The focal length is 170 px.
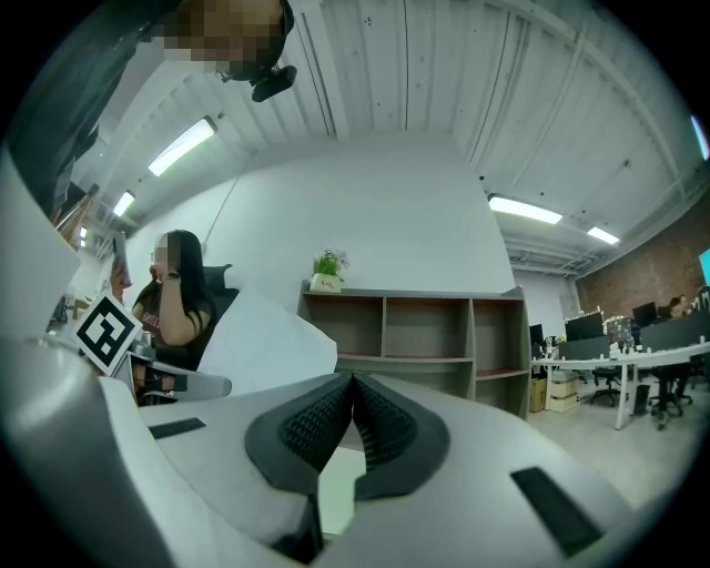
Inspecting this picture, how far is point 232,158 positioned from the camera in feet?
4.509

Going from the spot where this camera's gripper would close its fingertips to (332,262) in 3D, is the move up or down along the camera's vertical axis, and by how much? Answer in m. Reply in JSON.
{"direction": "up", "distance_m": 0.147}

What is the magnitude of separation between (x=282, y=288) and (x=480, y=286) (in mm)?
934

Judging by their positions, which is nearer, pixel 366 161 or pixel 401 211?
pixel 401 211

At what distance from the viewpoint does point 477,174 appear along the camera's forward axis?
59.92 inches

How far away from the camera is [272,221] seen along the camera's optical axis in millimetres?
956

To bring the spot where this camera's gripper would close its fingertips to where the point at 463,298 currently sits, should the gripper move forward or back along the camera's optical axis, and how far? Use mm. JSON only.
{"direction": "forward", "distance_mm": 421}

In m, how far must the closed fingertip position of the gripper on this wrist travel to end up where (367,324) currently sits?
0.575

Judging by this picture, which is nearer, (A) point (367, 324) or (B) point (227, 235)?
(A) point (367, 324)

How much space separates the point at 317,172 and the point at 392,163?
0.544 m

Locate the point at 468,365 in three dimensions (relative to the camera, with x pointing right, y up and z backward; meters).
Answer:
(0.388, -0.268, -0.476)

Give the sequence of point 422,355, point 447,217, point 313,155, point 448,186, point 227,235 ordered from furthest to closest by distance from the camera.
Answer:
point 313,155 → point 227,235 → point 448,186 → point 447,217 → point 422,355

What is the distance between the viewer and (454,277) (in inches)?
26.95

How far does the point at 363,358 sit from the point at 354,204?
81.1 centimetres

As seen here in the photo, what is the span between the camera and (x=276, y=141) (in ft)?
4.467

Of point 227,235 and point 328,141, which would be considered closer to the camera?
point 227,235

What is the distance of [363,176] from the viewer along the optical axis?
0.993 meters

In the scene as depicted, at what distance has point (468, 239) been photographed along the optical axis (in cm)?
74.3

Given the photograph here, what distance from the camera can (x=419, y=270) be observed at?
0.719 metres

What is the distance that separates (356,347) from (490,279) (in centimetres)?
69.0

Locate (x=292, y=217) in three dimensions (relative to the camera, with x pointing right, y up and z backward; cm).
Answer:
(-38.2, 42.2, -93.8)

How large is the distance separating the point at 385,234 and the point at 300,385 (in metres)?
0.810

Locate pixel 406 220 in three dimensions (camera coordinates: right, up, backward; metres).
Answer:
(0.271, 0.353, -0.823)

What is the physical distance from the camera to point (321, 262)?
635mm

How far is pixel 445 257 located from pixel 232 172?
7.228ft

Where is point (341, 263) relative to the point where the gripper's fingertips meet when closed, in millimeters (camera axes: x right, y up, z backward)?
(-48, 147, -547)

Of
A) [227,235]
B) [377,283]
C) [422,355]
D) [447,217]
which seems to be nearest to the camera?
[422,355]
